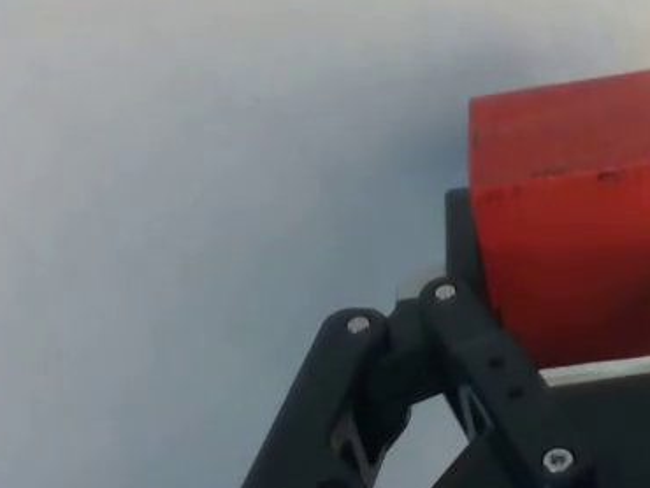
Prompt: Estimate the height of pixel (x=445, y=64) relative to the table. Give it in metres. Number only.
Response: 0.000

